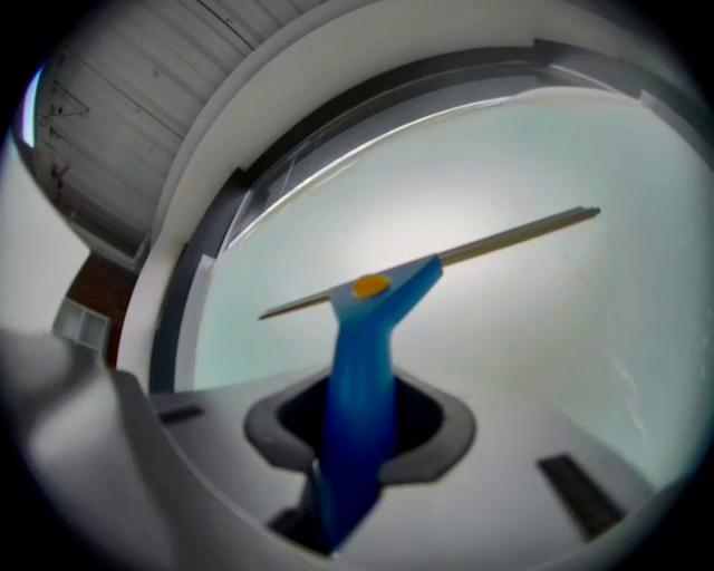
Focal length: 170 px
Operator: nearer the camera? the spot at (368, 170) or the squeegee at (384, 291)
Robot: the squeegee at (384, 291)
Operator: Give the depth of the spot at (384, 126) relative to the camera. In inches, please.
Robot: about 18.4 in
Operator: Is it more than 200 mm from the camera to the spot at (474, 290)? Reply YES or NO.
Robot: NO
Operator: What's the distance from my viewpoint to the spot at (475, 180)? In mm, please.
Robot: about 132 mm
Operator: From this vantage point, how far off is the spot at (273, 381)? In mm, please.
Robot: about 165 mm
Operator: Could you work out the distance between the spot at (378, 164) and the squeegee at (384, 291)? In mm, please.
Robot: about 211 mm
